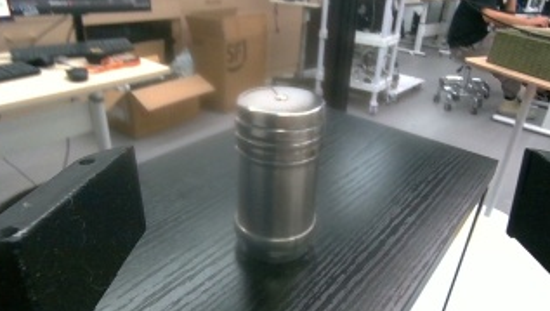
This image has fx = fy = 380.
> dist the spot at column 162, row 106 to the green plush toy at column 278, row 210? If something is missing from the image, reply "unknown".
unknown
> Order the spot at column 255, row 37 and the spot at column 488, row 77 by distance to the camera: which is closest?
the spot at column 255, row 37
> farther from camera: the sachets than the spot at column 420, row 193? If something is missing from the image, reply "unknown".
unknown
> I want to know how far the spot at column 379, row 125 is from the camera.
approximately 0.35 meters
